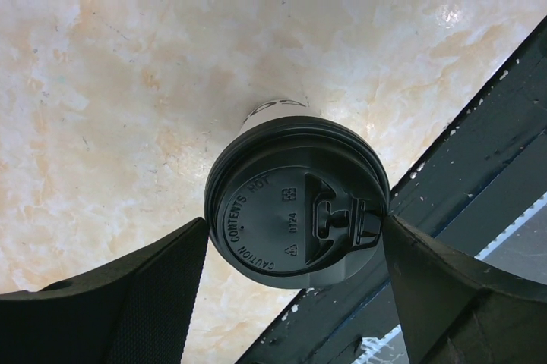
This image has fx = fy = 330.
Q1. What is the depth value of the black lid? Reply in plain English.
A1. Looking through the camera, the black lid is about 14.5 centimetres away.

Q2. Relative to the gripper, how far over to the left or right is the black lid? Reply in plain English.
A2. In the left-right direction, the black lid is displaced from the claw by 0.1 centimetres to the right.

